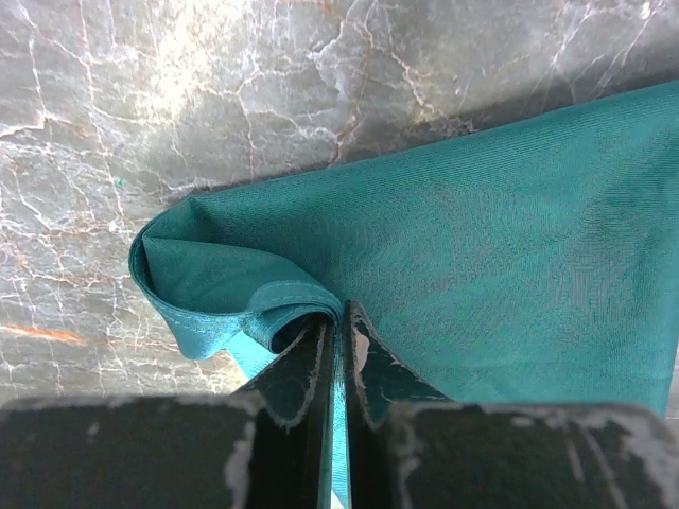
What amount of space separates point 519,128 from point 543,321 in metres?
0.083

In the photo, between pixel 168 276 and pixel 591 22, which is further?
pixel 168 276

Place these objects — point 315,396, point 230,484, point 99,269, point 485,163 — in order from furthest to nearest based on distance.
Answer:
point 99,269 → point 485,163 → point 315,396 → point 230,484

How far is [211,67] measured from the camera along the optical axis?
0.124 metres

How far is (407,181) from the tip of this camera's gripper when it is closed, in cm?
4.7

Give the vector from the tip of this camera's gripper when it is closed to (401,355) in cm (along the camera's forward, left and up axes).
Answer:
(3.8, -2.6, -2.2)

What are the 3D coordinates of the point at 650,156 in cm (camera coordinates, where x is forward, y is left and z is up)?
(13.5, -9.3, 2.9)

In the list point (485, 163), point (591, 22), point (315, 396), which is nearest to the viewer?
point (315, 396)

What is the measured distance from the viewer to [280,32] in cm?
11.9

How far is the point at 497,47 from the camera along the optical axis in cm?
12.0

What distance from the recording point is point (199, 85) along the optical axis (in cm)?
12.7

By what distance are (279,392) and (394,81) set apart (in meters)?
0.089

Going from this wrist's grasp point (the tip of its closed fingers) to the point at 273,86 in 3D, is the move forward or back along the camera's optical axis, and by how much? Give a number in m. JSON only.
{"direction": "back", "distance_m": 0.022}

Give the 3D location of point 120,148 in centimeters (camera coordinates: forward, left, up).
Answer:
(13.9, 6.6, 3.2)

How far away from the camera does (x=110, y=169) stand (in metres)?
0.143

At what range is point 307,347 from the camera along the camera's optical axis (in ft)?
0.342

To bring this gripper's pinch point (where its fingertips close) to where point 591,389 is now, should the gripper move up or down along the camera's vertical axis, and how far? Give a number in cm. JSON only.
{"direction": "down", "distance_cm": 4.0}

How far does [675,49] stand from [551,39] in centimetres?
3.4

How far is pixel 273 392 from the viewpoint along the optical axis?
0.260 ft

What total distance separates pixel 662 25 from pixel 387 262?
0.331 ft

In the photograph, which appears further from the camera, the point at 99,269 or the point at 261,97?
the point at 99,269

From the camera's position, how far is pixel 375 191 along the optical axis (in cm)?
14.4

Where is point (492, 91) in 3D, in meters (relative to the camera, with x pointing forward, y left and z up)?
(0.127, -0.043, 0.045)

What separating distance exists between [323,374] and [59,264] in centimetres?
12.5

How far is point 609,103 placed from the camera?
0.414 ft

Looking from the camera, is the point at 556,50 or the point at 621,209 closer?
the point at 556,50

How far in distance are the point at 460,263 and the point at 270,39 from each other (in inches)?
3.73
